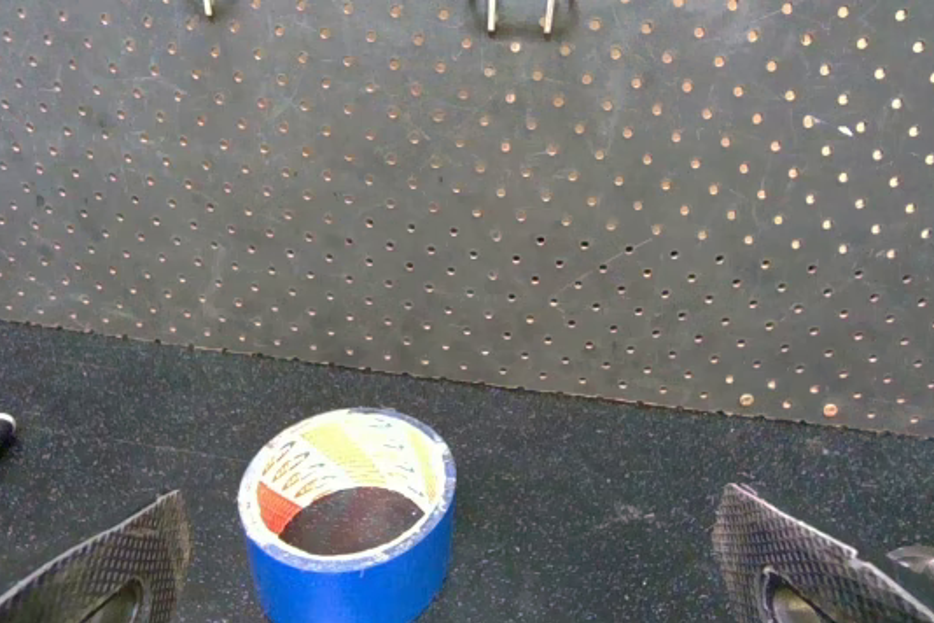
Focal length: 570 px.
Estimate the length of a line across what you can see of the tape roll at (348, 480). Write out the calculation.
Physical size ~ 8.3 cm
Edges: (242, 520), (452, 516)
Size in pixels = sqrt((452 - 242)**2 + (520 - 516)**2) = 210 px
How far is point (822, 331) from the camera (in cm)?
33.2
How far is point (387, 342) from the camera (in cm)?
38.2
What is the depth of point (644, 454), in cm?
33.4
